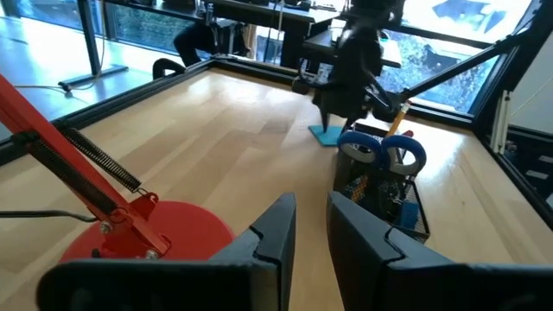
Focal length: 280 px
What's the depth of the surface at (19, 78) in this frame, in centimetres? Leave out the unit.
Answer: 254.9
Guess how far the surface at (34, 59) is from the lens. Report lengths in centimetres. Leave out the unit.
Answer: 297.3
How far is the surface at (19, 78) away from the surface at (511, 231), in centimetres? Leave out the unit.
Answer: 357.1
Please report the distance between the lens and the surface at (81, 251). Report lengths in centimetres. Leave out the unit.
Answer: 23.5
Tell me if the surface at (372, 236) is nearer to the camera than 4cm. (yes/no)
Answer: no
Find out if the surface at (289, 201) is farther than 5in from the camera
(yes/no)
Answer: no
